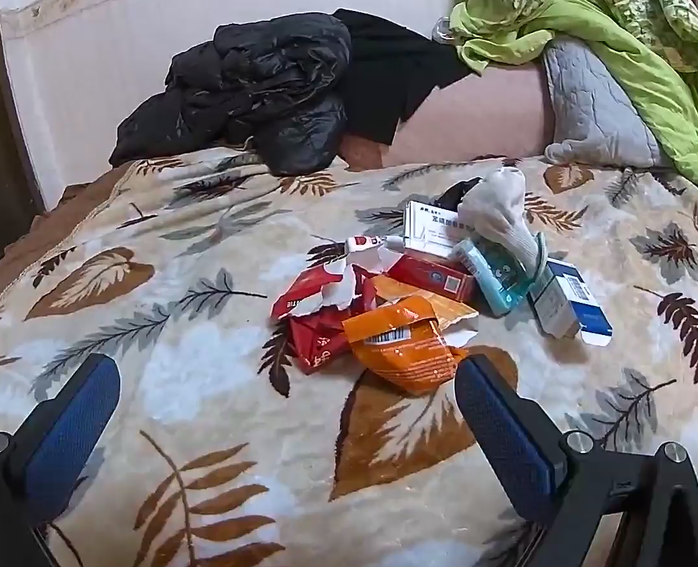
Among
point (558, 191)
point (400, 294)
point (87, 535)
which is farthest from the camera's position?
point (558, 191)

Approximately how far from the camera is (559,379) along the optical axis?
0.26 meters

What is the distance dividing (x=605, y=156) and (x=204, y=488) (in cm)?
80.1

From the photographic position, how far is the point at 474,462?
217mm

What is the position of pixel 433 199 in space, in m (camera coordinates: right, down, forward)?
(0.125, -0.120, 0.565)

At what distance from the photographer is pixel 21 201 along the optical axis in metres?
0.83

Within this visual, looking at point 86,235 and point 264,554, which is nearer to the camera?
point 264,554

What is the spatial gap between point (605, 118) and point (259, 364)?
2.438 feet

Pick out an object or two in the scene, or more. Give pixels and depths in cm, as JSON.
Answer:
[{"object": "leaf blanket", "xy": [226, 489], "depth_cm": 20.5}, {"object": "blue-white box", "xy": [570, 305], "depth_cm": 28.3}, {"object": "orange wrapper", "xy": [400, 347], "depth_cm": 25.5}]

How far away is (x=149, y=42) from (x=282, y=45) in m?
0.46

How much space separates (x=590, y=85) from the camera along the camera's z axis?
0.62 metres

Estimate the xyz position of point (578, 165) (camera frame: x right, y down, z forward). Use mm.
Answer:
(451, -208, 648)

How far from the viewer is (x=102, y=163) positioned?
967 mm

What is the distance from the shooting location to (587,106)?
621 mm

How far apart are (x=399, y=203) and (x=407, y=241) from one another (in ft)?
0.74

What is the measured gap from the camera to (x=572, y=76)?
0.65m

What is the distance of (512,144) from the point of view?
760 millimetres
